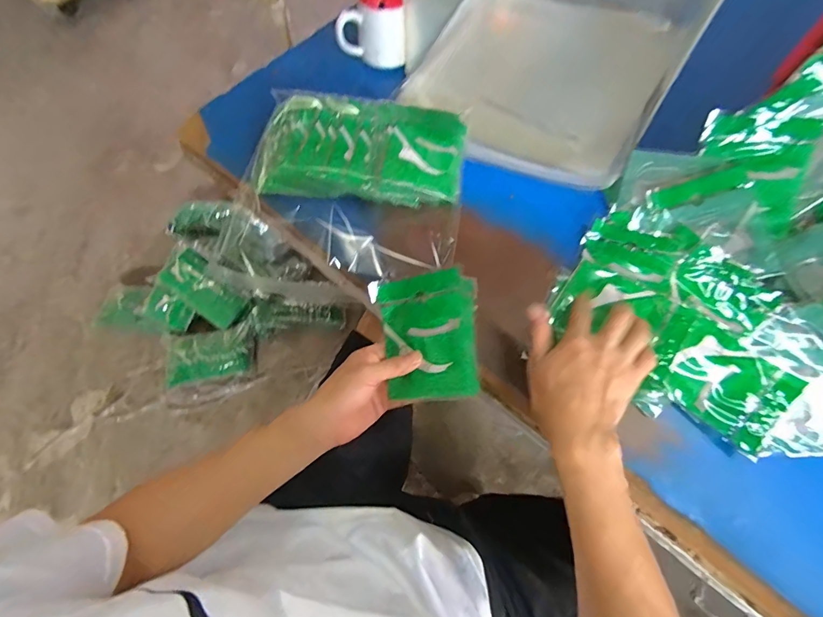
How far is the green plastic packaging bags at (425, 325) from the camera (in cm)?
42.7
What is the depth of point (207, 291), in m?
1.212
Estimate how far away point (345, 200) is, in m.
0.506
